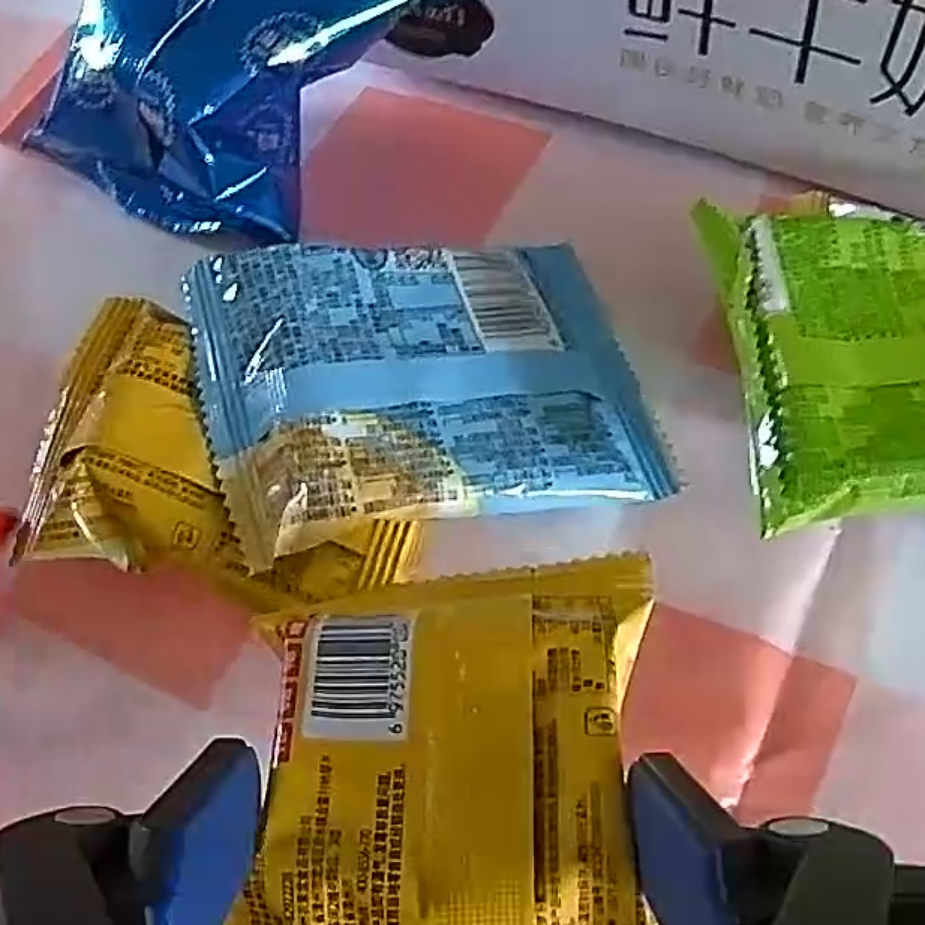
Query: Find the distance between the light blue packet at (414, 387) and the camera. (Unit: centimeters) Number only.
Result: 21.1
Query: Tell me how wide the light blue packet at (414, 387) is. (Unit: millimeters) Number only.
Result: 85
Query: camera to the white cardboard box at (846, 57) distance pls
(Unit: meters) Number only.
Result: 0.213
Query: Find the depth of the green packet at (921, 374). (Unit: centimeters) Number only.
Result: 19.1
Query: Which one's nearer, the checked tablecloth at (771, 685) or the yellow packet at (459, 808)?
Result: yellow packet
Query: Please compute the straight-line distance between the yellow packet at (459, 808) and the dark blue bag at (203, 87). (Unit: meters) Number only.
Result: 0.166
